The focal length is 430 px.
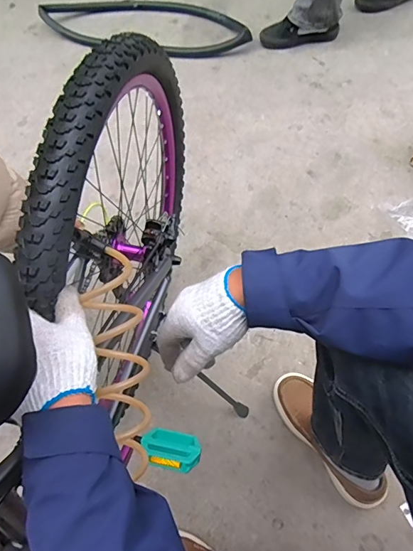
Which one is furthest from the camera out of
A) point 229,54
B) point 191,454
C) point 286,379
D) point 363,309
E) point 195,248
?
point 229,54

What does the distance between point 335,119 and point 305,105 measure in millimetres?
105

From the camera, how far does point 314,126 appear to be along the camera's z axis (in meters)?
1.267

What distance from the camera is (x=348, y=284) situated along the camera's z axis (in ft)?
1.225

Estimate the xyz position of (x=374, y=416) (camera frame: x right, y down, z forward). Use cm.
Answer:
(17.9, 15.0, 44.9)

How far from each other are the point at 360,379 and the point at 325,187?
0.811m

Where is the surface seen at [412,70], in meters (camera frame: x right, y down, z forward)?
(0.633, -0.631, 1.313)

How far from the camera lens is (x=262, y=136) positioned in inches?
49.32

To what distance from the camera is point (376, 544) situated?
0.760m

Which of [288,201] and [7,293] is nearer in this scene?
[7,293]

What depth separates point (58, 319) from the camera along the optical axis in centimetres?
41.6

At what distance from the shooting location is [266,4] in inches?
60.34

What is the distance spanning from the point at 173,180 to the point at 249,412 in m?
0.527

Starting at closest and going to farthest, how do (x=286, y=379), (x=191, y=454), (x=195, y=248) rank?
(x=191, y=454), (x=286, y=379), (x=195, y=248)

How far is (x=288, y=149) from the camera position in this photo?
123.3 cm

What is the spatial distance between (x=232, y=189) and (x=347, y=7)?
0.885 metres

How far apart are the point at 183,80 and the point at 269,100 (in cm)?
29.9

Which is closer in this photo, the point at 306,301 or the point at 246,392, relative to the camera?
the point at 306,301

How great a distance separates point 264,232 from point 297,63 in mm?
640

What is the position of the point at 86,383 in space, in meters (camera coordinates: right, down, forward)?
(-0.105, 0.095, 0.371)

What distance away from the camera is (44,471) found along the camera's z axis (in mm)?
318

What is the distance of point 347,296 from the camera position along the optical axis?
0.372m
